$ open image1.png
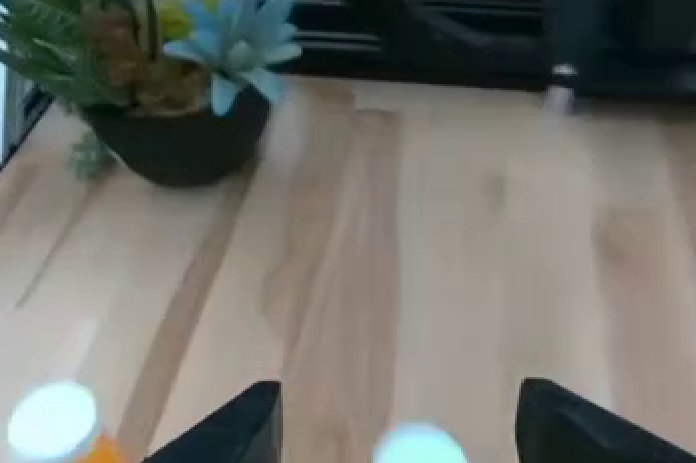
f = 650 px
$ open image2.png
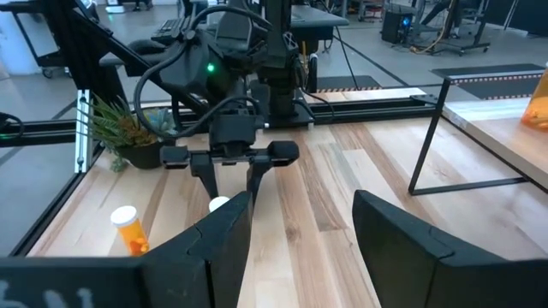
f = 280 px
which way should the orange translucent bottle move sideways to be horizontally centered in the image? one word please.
left
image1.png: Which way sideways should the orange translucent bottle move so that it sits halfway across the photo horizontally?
right
